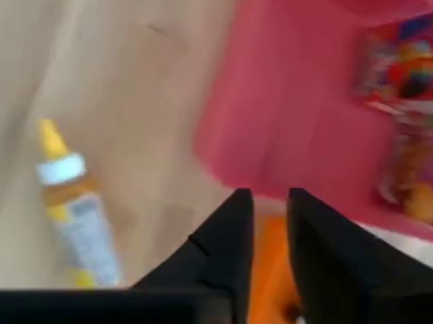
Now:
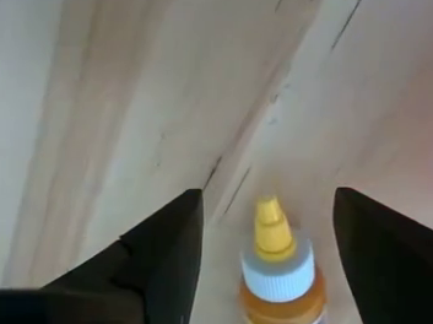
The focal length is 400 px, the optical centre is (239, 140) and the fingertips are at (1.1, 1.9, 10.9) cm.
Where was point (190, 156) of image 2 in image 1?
[4, 91]
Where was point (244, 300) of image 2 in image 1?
[40, 191]
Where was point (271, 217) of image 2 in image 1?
[50, 131]
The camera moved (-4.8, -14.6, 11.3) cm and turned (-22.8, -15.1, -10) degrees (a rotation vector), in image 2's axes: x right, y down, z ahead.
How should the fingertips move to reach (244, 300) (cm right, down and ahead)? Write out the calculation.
Match in image 1: (40, 191)
Lens distortion: small
Corrected for the turn = (40, 191) rotated by (22.8, 15.1, 10) degrees = (162, 6)
Disparity in y = 6 − 300 = -294 px
Pixels from centre = 6 − 140 = -134 px
Depth = (focal length × move down − pixels from centre × move ahead) ÷ disparity = (400 × (-14.6) − (-134) × 11.3) ÷ (-294) = (-5840 − (-1514.2)) ÷ (-294) = -4325.8 ÷ (-294) = 14.7 cm
Right of the camera = (x − centre x) × depth ÷ focal length = (244 − 239) × 14.7 ÷ 400 = 0.2 cm
Down from the camera = (y − centre y) × depth ÷ focal length = (300 − 140) × 14.7 ÷ 400 = 5.9 cm
Offset = (right, down, depth) − fingertips = (0.2, 5.9, 14.7) − (1.1, 1.9, 10.9) = (-0.9, 4.0, 3.8) cm
Would closing now pinch that exact spot? no
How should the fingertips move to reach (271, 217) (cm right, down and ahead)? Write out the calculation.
Match in image 1: (50, 131)
Lens distortion: small
Corrected for the turn = (50, 131) rotated by (22.8, 15.1, 10) degrees = (174, -56)
Disparity in y = -56 − 217 = -273 px
Pixels from centre = -56 − 140 = -196 px
Depth = (focal length × move down − pixels from centre × move ahead) ÷ disparity = (400 × (-14.6) − (-196) × 11.3) ÷ (-273) = (-5840 − (-2214.8)) ÷ (-273) = -3625.2 ÷ (-273) = 13.3 cm
Right of the camera = (x − centre x) × depth ÷ focal length = (271 − 239) × 13.3 ÷ 400 = 1.1 cm
Down from the camera = (y − centre y) × depth ÷ focal length = (217 − 140) × 13.3 ÷ 400 = 2.6 cm
Offset = (right, down, depth) − fingertips = (1.1, 2.6, 13.3) − (1.1, 1.9, 10.9) = (0.0, 0.7, 2.4) cm
Would closing now pinch that exact spot? no
